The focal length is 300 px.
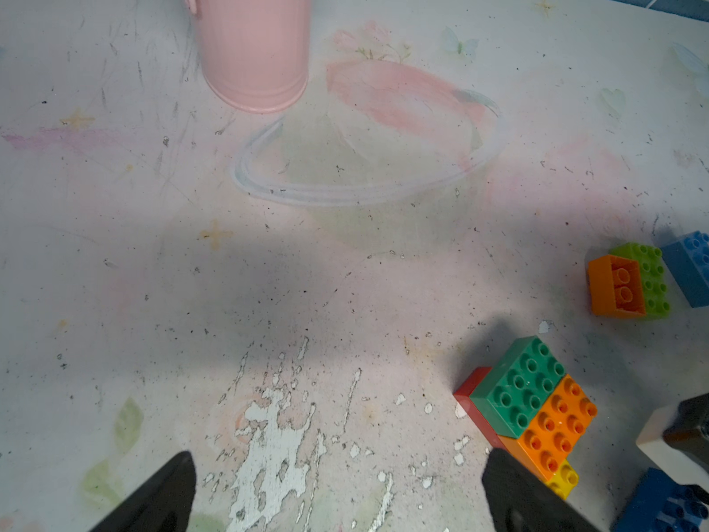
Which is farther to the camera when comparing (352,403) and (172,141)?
(172,141)

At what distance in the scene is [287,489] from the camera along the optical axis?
19.1cm

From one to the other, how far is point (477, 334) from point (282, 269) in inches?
6.64

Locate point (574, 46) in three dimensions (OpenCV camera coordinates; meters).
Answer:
(0.264, -0.246, 0.389)

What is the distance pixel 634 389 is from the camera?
0.892 feet

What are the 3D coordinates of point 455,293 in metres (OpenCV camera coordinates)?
(0.086, 0.023, 0.258)

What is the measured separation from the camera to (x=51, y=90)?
0.770 feet

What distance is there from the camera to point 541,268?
0.285 meters

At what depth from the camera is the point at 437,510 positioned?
20.7 centimetres

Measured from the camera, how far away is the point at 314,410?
0.208m

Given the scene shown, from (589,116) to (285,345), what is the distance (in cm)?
40.4

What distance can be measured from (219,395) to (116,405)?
64mm

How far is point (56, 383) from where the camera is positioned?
0.590 ft

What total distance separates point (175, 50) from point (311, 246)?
0.207 m

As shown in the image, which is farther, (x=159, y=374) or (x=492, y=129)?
(x=492, y=129)

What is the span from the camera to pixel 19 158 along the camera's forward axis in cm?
21.5

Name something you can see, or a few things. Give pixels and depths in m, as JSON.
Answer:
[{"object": "red brick", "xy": [471, 400], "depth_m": 0.214}, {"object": "dark green brick", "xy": [518, 387], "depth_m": 0.205}, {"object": "mat", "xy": [274, 437], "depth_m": 0.198}]

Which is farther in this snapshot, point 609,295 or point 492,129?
point 492,129
